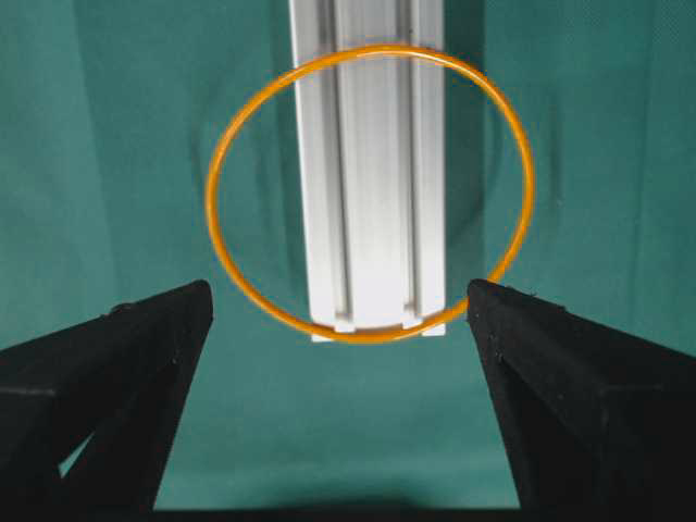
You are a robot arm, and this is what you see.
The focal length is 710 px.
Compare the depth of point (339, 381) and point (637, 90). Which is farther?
point (339, 381)

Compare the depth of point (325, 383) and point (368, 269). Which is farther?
point (325, 383)

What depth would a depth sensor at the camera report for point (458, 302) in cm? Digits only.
33.5

